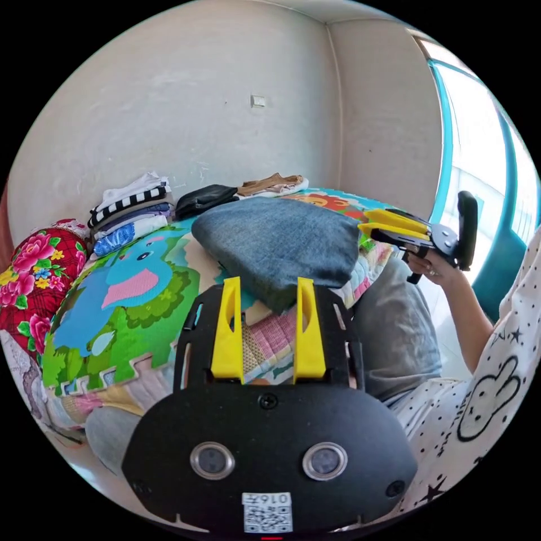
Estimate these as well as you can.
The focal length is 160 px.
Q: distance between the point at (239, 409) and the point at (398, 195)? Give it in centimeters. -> ~203.1 centimeters
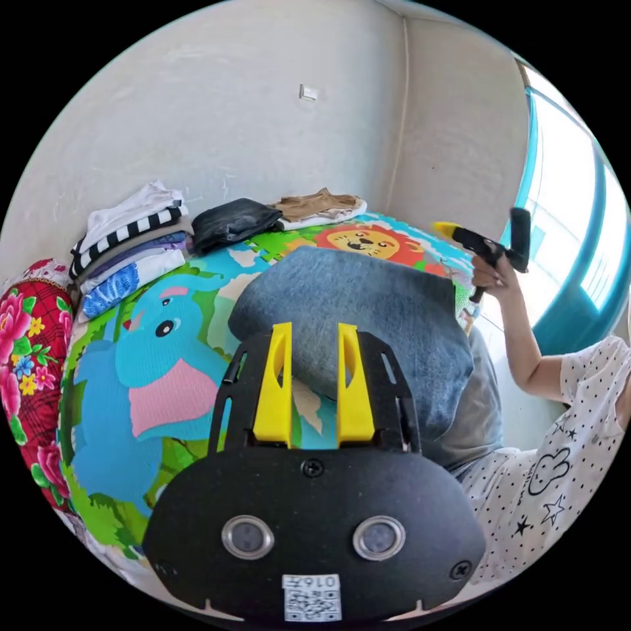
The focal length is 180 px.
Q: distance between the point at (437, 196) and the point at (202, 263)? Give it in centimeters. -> ~196.4 centimeters
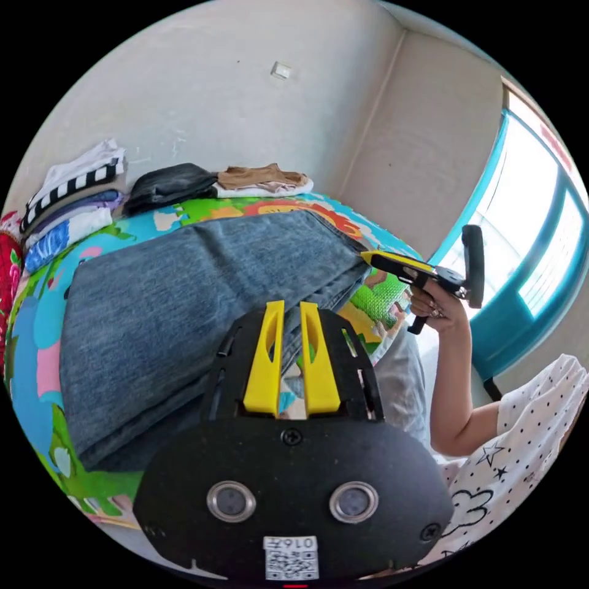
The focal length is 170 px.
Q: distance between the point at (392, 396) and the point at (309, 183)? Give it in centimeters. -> ~96.7 centimeters
